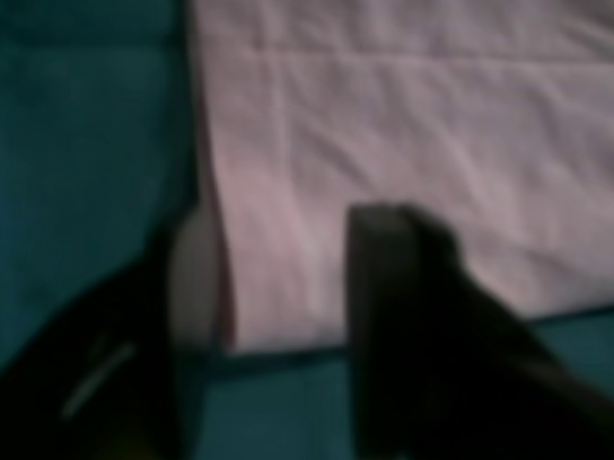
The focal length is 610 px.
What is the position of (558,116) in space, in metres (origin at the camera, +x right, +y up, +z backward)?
(0.094, 0.042, -0.237)

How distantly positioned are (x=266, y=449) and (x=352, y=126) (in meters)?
0.112

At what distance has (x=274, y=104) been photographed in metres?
0.213

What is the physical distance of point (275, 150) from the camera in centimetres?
20.9

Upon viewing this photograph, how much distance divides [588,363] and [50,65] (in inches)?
8.27

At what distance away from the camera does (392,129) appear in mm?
220

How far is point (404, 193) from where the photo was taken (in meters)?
0.215

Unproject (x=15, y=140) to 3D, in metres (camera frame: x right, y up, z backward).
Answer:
(-0.089, 0.027, -0.190)

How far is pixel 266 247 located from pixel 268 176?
0.081ft

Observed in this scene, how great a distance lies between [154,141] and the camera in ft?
0.660

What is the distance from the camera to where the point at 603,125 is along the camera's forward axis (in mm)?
240

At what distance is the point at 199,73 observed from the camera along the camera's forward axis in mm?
210

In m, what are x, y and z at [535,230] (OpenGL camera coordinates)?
(0.082, -0.001, -0.222)

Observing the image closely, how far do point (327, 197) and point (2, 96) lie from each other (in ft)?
0.348

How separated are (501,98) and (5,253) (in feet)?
0.582

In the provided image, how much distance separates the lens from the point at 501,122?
9.07 inches

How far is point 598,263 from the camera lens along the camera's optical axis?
224mm

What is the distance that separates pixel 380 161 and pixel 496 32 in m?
0.071
